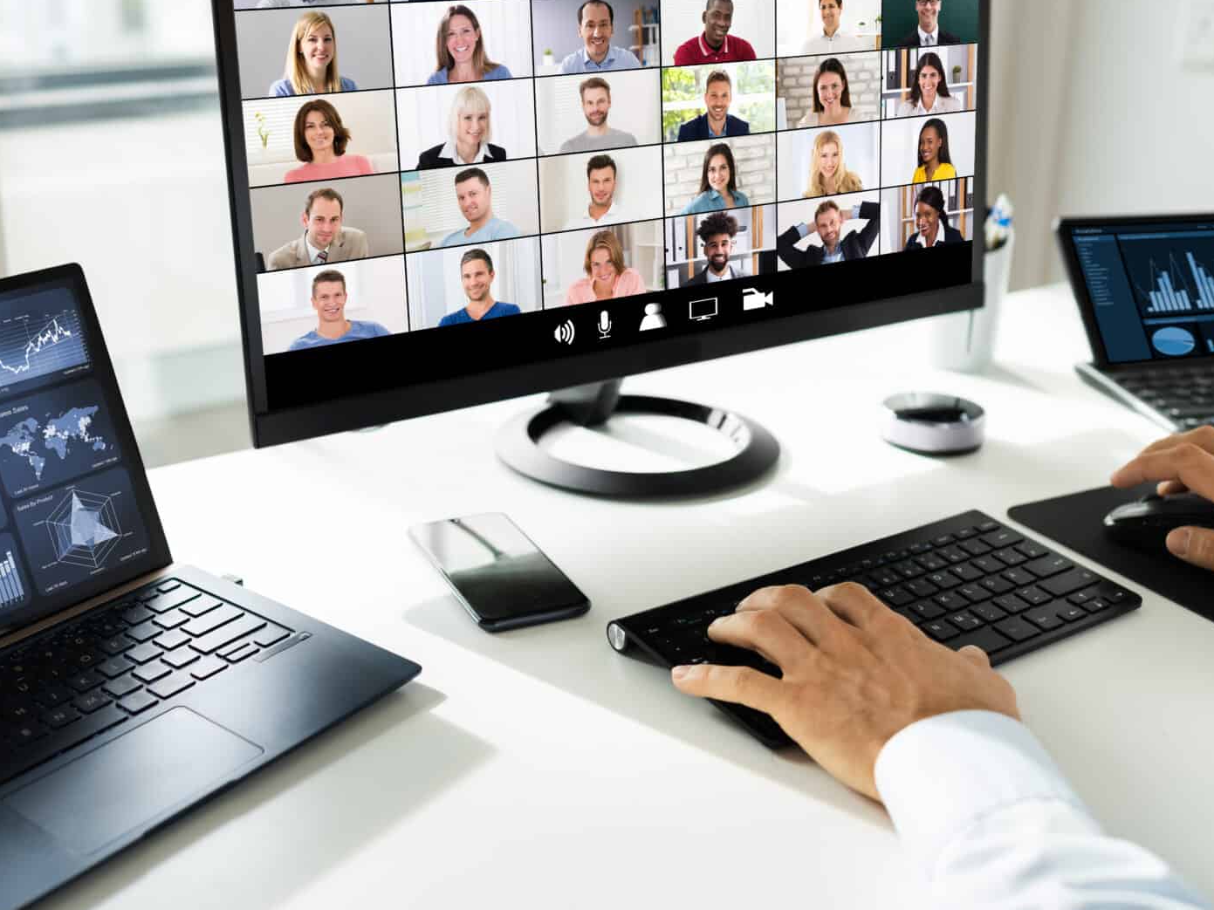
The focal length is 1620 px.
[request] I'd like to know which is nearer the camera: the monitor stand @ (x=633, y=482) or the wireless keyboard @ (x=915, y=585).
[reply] wireless keyboard
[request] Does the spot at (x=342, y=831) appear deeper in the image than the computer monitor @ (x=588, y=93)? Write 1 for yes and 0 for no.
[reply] 0
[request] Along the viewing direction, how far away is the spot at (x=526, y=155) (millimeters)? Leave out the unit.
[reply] 959
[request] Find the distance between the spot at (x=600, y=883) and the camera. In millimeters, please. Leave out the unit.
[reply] 659
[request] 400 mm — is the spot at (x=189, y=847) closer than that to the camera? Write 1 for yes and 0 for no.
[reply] 0
